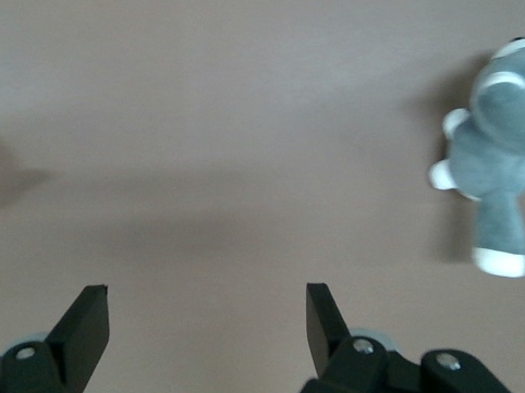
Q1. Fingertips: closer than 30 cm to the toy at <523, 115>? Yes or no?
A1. no

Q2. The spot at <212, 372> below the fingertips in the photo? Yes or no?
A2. yes

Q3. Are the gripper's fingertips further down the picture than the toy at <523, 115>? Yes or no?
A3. yes

